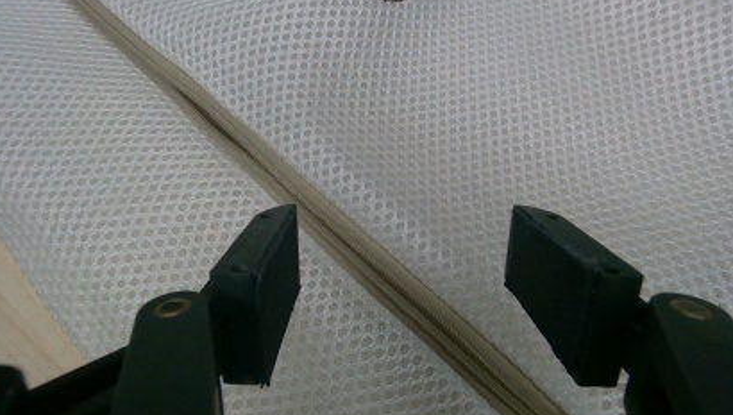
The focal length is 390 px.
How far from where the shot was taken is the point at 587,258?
0.245 feet

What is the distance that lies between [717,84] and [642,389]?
15.4 centimetres

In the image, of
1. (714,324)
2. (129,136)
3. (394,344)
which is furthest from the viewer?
(129,136)

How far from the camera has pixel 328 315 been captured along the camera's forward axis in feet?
0.45

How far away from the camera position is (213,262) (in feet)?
0.47

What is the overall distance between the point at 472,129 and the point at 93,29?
181mm

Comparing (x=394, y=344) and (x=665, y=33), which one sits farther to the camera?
(x=665, y=33)

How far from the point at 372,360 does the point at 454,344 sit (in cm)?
2.9

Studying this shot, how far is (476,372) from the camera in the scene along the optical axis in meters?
0.13

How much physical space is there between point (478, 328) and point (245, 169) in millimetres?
106

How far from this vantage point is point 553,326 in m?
0.08

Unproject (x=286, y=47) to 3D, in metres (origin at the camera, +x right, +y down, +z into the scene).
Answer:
(-0.033, -0.066, 0.159)

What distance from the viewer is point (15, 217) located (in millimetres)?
148

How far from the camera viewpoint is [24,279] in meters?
0.14

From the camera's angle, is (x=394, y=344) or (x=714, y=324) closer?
(x=714, y=324)

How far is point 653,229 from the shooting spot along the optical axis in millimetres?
149

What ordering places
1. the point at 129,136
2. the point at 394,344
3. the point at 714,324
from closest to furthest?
the point at 714,324 < the point at 394,344 < the point at 129,136

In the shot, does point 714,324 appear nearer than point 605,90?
Yes

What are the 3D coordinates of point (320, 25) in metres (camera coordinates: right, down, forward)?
(-0.019, -0.076, 0.161)

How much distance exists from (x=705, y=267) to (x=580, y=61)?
0.10m

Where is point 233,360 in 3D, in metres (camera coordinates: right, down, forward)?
(-0.025, 0.029, 0.074)

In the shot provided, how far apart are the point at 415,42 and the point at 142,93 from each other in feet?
0.40

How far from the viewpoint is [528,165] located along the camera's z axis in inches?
6.25
